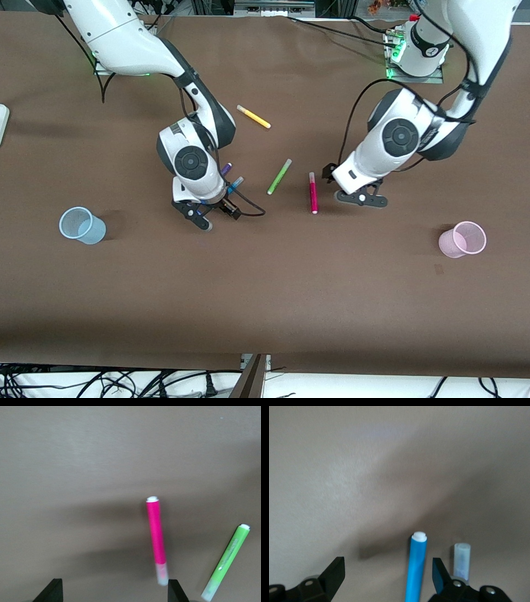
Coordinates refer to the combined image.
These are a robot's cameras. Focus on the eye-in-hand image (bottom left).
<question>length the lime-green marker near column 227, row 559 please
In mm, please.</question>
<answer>137 mm end to end.</answer>
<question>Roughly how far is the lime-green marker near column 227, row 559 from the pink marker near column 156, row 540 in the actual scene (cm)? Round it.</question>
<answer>The distance is about 12 cm.</answer>
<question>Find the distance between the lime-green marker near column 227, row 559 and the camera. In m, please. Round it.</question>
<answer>0.27 m from the camera.</answer>
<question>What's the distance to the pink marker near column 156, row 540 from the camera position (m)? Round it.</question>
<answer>Its depth is about 0.25 m.</answer>
